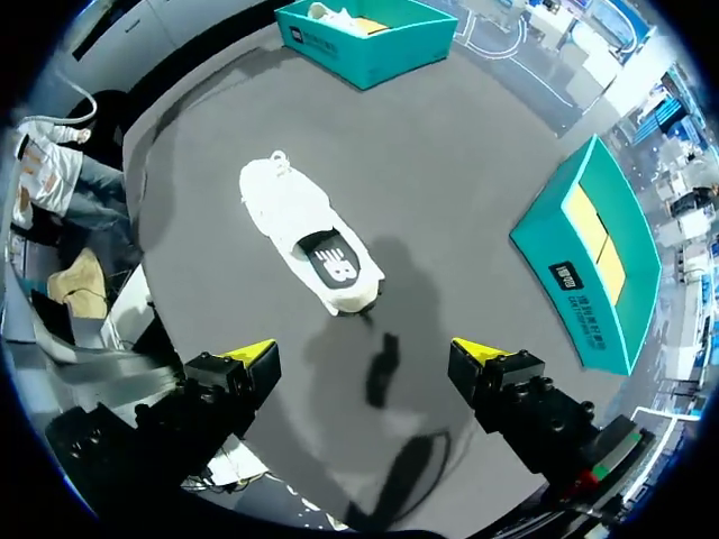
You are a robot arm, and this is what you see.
3D dist point column 281, row 358 to point column 535, row 262	0.445 m
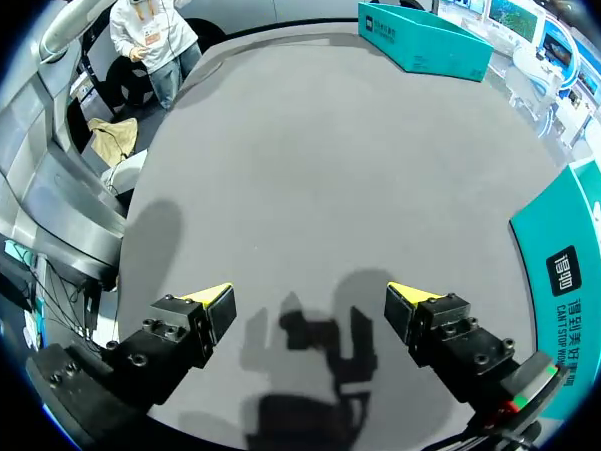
3D dist point column 141, row 241 to point column 327, row 29	0.930 m
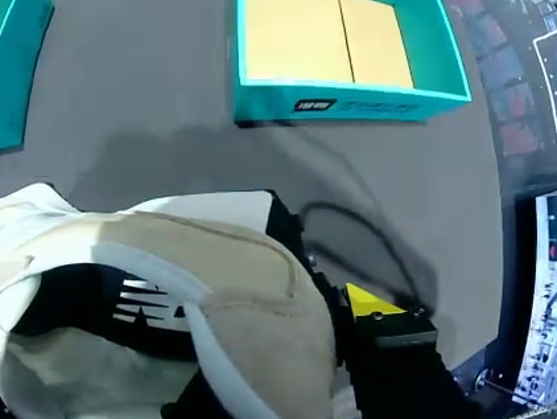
3D dist point column 403, row 213 to point column 444, row 24	0.368 m
